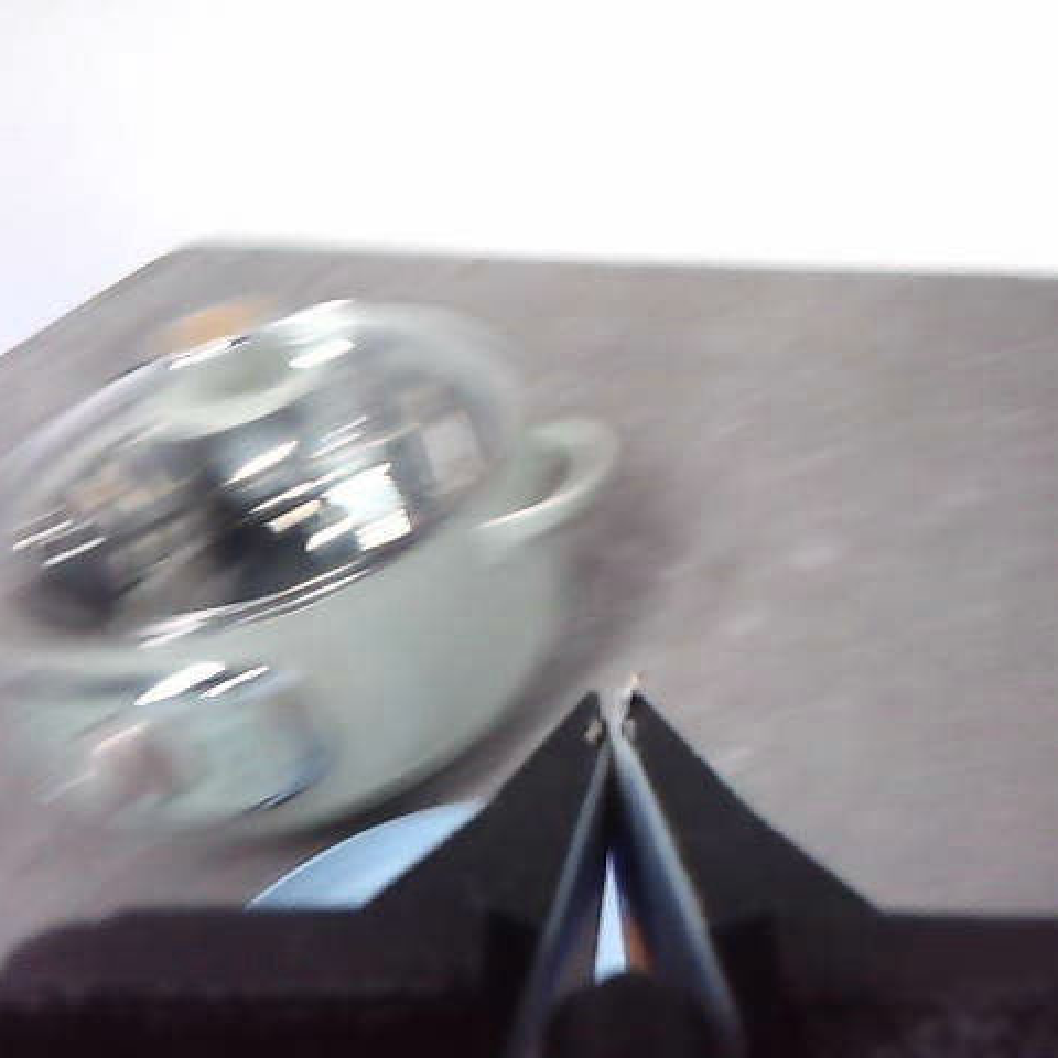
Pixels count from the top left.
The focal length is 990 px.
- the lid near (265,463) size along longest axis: 22.1 centimeters
